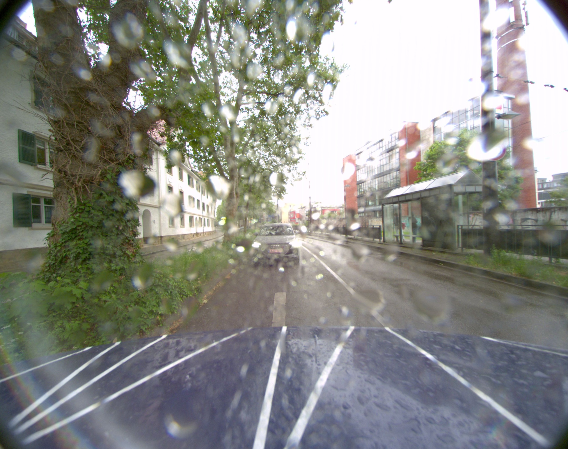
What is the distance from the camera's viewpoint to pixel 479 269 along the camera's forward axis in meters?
5.83

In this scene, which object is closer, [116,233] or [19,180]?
[116,233]

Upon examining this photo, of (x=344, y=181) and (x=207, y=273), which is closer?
(x=207, y=273)

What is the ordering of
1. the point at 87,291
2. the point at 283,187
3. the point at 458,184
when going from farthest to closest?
1. the point at 283,187
2. the point at 458,184
3. the point at 87,291

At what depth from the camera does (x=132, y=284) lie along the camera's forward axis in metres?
3.23

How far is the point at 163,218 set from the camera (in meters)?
20.4

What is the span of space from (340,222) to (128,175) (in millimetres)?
39405

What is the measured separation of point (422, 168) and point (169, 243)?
33211 millimetres

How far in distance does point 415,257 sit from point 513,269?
333 cm

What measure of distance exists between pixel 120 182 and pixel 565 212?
1929 centimetres

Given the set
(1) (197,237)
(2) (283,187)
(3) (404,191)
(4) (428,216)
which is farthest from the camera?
(1) (197,237)

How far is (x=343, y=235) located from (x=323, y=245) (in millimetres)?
4294

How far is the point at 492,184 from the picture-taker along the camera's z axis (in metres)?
23.1

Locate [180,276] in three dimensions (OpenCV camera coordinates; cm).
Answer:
(-256, 122, 488)

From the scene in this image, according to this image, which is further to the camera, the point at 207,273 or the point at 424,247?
the point at 424,247

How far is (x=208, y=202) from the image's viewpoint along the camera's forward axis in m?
41.6

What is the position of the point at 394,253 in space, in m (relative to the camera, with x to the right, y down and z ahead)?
(5.17, 1.29, 9.45)

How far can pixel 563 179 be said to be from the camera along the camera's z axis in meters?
33.4

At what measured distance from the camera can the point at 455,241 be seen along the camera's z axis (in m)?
7.58

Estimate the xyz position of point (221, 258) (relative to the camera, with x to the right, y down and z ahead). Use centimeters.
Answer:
(-244, 122, 770)

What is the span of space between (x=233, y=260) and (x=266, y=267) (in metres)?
1.31

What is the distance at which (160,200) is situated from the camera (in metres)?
20.0

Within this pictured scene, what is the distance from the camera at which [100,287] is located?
9.29 feet
